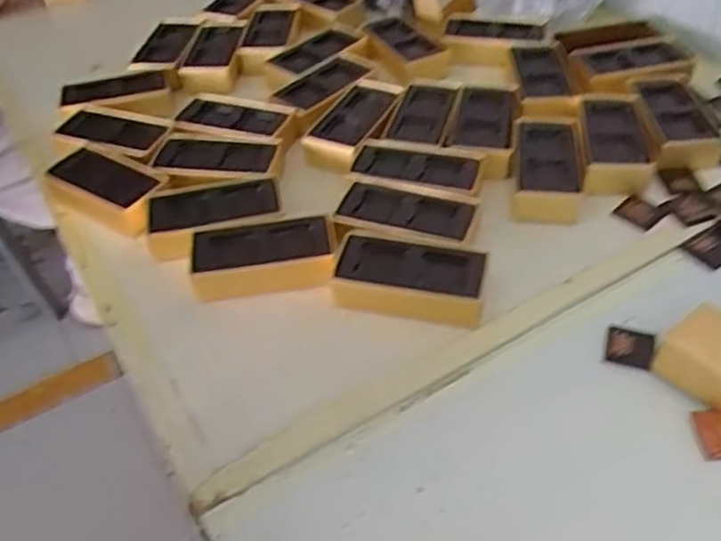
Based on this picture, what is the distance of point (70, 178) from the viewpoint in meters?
0.676

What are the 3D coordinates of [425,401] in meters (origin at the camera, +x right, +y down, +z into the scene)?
(0.045, 0.091, 0.490)

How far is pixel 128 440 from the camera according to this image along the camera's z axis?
1.421 metres

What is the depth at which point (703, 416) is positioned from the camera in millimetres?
463

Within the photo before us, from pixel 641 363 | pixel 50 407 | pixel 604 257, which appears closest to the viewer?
pixel 641 363

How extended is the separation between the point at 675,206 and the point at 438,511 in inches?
13.97

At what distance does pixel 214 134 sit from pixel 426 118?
0.215 m

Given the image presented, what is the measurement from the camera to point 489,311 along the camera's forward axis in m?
0.537

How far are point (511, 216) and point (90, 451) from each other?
109.2cm

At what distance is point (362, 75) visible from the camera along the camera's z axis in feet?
2.494

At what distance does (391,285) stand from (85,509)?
102.1 centimetres

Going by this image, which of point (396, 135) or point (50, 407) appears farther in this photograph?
point (50, 407)

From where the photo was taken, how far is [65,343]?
1714 mm

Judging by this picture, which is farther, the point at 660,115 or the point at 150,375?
the point at 660,115

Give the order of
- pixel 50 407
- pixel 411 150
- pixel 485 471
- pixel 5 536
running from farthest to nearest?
pixel 50 407 > pixel 5 536 > pixel 411 150 > pixel 485 471

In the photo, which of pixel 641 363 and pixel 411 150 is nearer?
pixel 641 363

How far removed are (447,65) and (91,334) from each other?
4.129ft

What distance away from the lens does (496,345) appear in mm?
523

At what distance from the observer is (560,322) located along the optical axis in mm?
535

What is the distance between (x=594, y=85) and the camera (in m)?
0.717

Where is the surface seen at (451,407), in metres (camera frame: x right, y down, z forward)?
(0.063, 0.094, 0.485)

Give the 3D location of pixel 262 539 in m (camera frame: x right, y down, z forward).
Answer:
(-0.059, 0.163, 0.427)

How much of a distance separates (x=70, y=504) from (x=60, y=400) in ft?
0.960
